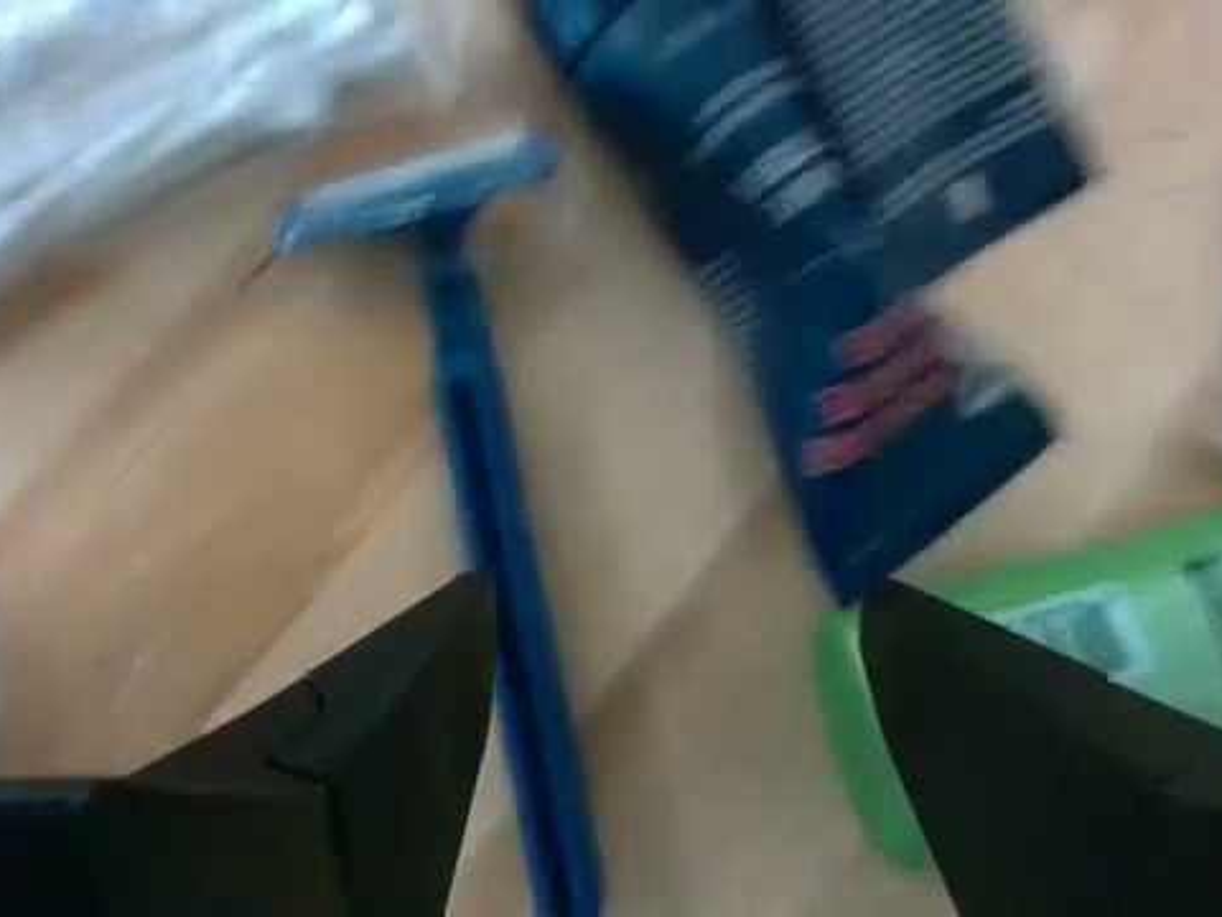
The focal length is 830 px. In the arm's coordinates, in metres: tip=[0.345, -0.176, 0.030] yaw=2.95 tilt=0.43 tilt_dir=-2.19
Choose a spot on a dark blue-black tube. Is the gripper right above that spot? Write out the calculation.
Dark blue-black tube: at (854, 230)
Going straight down, the gripper lands at: (651, 597)
Gap right in the image ≈ 0.021 m
Gap up in the image ≈ 0.049 m
Image right, in the arm's axes = (cos(yaw), sin(yaw)) = (cos(2.95), sin(2.95)) = (-0.982, 0.190)
Image up, in the arm's axes = (-sin(yaw), cos(yaw)) = (-0.190, -0.982)
Move = gap right × image right + gap up × image up = 0.021 × (-0.982, 0.190) + 0.049 × (-0.190, -0.982) = (-0.030, -0.044) m
Goal = tip + move = (0.345, -0.176) + (-0.030, -0.044) = (0.315, -0.220) m
Distance to move = √((-0.030)² + (-0.044)²) = 0.053 m
Lined up (within 0.02 m)? 0.053 ≥ 0.02, so no
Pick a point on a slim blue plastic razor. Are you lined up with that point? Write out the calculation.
Slim blue plastic razor: at (490, 497)
Going straight down, the gripper lands at: (651, 597)
Gap right in the image ≈ -0.024 m
Gap up in the image ≈ 0.015 m
Image right, in the arm's axes = (cos(yaw), sin(yaw)) = (cos(2.95), sin(2.95)) = (-0.982, 0.190)
Image up, in the arm's axes = (-sin(yaw), cos(yaw)) = (-0.190, -0.982)
Move = gap right × image right + gap up × image up = -0.024 × (-0.982, 0.190) + 0.015 × (-0.190, -0.982) = (0.021, -0.019) m
Goal = tip + move = (0.345, -0.176) + (0.021, -0.019) = (0.366, -0.195) m
Distance to move = √(0.021² + (-0.019)²) = 0.028 m
Lined up (within 0.02 m)? 0.028 ≥ 0.02, so no
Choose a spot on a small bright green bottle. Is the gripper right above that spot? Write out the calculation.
Small bright green bottle: at (1108, 648)
Going straight down, the gripper lands at: (651, 597)
Gap right in the image ≈ 0.059 m
Gap up in the image ≈ -0.006 m
Image right, in the arm's axes = (cos(yaw), sin(yaw)) = (cos(2.95), sin(2.95)) = (-0.982, 0.190)
Image up, in the arm's axes = (-sin(yaw), cos(yaw)) = (-0.190, -0.982)
Move = gap right × image right + gap up × image up = 0.059 × (-0.982, 0.190) + (-0.006) × (-0.190, -0.982) = (-0.057, 0.017) m
Goal = tip + move = (0.345, -0.176) + (-0.057, 0.017) = (0.288, -0.159) m
Distance to move = √((-0.057)² + 0.017²) = 0.059 m
Lined up (within 0.02 m)? 0.059 ≥ 0.02, so no
